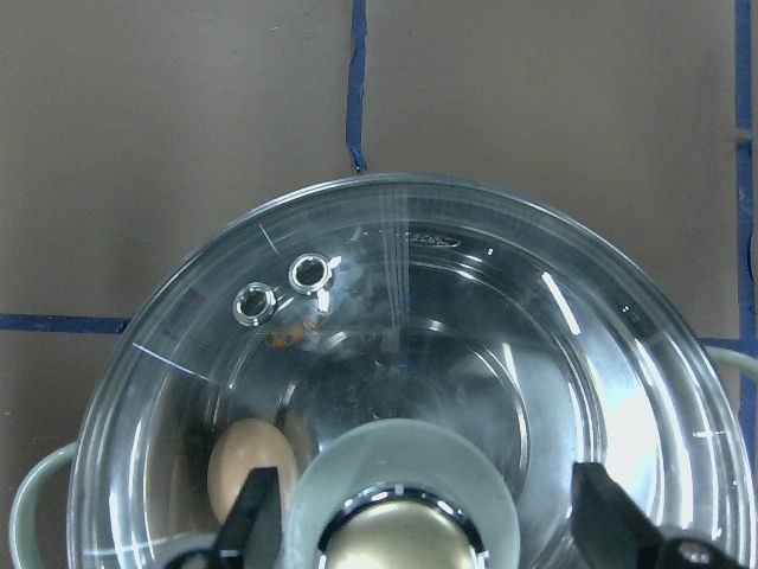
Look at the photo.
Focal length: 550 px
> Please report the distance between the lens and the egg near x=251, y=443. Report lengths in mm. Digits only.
257
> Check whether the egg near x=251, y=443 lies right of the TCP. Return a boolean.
false
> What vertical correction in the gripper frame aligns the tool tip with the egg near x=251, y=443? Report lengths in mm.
down 25
